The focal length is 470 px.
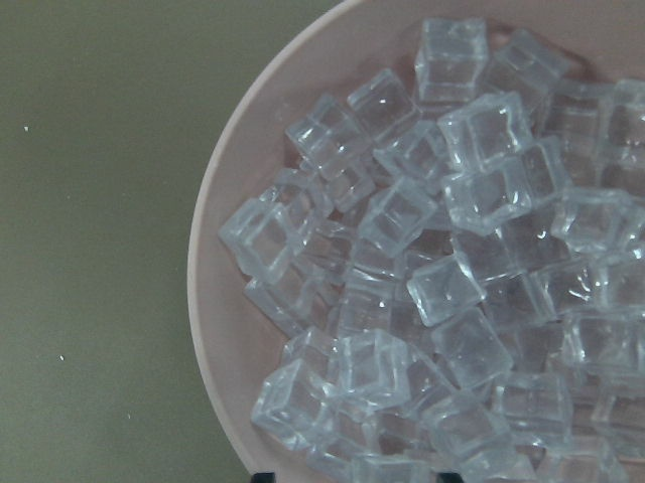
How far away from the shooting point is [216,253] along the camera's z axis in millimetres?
171

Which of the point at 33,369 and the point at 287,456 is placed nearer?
the point at 287,456

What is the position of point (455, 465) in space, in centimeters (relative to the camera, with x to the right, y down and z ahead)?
(4.8, 8.0, 16.9)

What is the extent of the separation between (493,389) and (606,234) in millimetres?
70

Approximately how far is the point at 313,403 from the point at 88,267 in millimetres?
196

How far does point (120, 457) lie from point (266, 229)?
0.197m

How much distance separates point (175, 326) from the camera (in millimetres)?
276

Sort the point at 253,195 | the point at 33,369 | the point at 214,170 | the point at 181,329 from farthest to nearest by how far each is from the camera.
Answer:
the point at 33,369 → the point at 181,329 → the point at 253,195 → the point at 214,170

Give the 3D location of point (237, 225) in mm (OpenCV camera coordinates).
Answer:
(-32, -7, 174)

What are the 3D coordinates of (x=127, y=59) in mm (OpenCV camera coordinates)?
(-124, -117, 296)

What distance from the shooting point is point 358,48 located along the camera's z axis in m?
0.169

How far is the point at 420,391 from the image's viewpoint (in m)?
0.175

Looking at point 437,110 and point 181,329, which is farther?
point 181,329

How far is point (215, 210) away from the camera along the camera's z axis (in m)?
0.168

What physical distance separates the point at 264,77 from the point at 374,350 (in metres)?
0.105

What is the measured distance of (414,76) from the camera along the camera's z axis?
0.180 m

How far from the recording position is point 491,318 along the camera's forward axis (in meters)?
0.181

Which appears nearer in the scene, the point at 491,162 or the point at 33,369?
the point at 491,162

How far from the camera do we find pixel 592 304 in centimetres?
17.0

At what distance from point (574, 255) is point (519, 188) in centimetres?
3.3

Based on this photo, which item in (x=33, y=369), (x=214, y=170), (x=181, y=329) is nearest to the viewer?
(x=214, y=170)

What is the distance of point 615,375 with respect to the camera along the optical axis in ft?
0.541

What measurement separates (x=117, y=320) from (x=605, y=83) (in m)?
0.278
